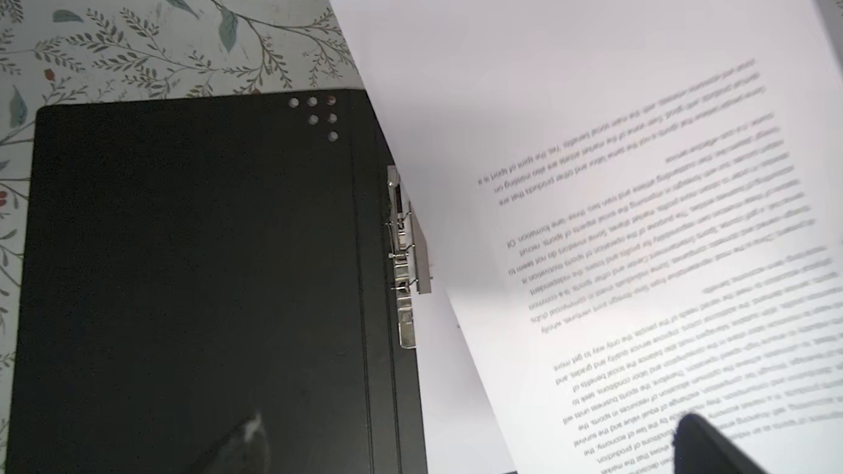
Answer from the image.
### If you subtract the horizontal image position of the files from that of the metal clip, measured from the left edge, is the result positive?
No.

### Always grabbing the leftmost remaining item in view, which of the metal clip or the files gets picked second?
The files.

### If a grayscale depth render shows close things white and distant things black, which would be blacker, the files or the metal clip?
The metal clip.

### Subtracting the camera distance of the files from that of the metal clip, is the result negative or positive?
Positive.

### If each object's y is its pixel distance from the top edge of the image, which is nearer zero, the files or the metal clip?
The files.

